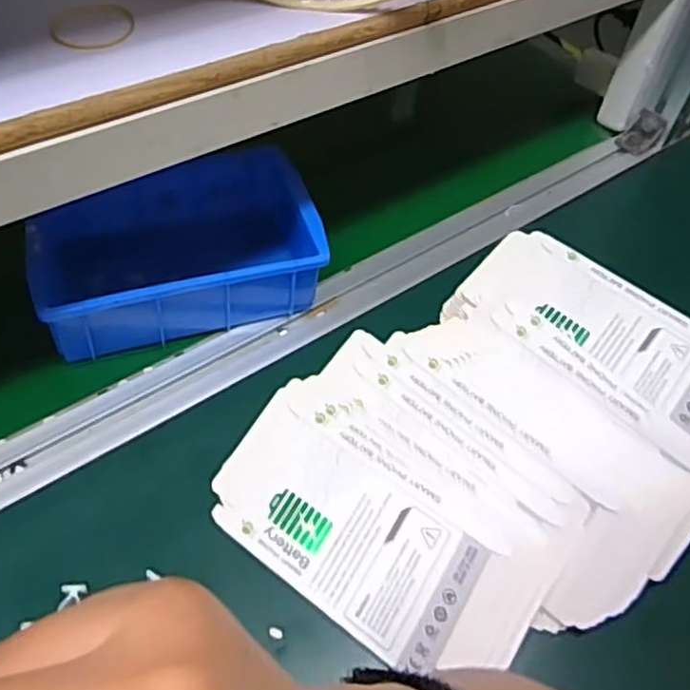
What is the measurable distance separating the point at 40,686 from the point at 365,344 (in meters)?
0.36

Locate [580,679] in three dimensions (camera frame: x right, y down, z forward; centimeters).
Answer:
(17.7, 24.0, 60.4)

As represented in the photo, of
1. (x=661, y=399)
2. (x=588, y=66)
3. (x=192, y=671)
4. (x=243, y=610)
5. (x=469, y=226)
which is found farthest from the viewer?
(x=588, y=66)

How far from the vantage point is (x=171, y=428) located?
45.2 cm

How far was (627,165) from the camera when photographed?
26.58 inches

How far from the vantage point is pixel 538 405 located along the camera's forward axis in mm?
446

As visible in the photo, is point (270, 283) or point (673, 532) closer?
point (673, 532)

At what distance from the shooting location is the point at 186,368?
18.97 inches

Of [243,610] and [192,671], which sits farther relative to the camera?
[243,610]

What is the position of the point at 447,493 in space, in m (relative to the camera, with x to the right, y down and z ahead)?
(0.057, 0.077, 0.426)

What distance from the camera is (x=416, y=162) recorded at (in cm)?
78.6

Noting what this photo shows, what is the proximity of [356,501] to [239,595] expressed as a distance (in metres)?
0.08

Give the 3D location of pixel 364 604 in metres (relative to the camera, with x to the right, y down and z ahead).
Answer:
(0.008, 0.130, 0.408)

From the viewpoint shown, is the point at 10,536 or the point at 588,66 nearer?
the point at 10,536

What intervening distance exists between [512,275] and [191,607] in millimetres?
392

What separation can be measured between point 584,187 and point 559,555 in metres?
0.38

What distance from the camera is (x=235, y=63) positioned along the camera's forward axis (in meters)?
0.32

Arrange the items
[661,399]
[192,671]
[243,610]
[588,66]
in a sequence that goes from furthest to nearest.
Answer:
[588,66] → [661,399] → [243,610] → [192,671]

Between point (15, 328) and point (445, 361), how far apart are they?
318mm

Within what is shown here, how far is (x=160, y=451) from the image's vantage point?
44.4 cm

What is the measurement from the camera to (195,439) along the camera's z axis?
1.472 ft

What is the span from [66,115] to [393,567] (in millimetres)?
296

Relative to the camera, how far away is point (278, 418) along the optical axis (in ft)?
1.45
